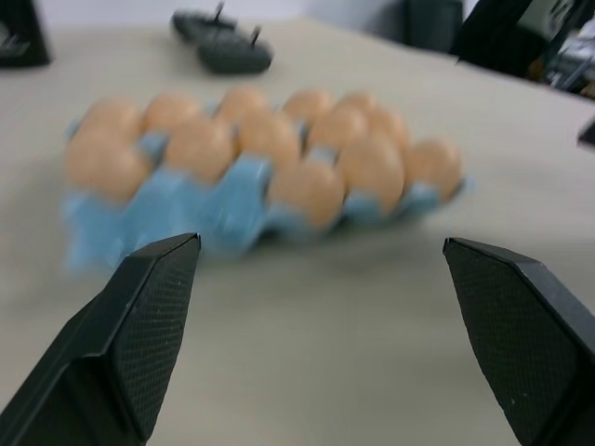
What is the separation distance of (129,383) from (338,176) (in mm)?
164

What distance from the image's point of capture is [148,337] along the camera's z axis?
0.068 meters

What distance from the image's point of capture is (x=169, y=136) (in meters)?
0.220

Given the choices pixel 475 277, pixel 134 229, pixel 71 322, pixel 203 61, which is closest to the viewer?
pixel 71 322

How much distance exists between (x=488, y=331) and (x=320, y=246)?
0.138 meters

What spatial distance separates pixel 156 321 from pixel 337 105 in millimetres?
234

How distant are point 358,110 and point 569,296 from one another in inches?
8.47

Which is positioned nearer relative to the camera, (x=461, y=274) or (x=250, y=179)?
(x=461, y=274)

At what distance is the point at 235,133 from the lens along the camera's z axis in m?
0.220

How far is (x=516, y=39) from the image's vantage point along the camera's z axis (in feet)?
2.878

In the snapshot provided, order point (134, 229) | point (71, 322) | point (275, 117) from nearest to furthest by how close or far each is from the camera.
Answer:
point (71, 322), point (134, 229), point (275, 117)

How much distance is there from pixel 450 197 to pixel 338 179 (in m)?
0.076

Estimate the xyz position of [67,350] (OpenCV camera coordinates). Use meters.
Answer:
(-0.036, 0.020, 0.056)

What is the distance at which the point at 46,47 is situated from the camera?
0.403 m

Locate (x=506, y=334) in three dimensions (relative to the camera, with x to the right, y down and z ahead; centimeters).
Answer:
(4.3, 2.3, 7.3)

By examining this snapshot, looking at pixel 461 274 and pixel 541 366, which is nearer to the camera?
pixel 541 366

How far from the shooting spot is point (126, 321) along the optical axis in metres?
0.061

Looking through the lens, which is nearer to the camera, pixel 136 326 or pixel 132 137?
pixel 136 326

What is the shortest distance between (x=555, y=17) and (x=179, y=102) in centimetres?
99.2

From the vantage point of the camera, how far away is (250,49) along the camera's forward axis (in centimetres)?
44.3

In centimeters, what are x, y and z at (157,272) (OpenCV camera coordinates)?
(-2.8, 1.0, 7.3)

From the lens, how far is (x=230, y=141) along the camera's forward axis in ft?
0.689

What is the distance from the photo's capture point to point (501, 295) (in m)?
0.076
